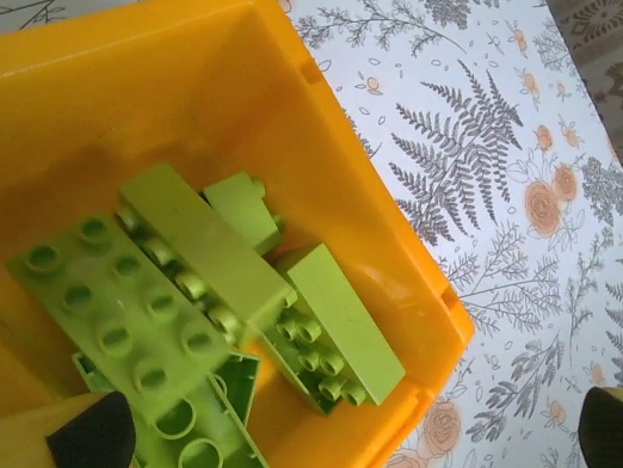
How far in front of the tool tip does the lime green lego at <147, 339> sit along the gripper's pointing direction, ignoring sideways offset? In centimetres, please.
3.8 cm along the approach axis.
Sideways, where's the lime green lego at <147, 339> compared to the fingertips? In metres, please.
Something like 0.059 m to the left.
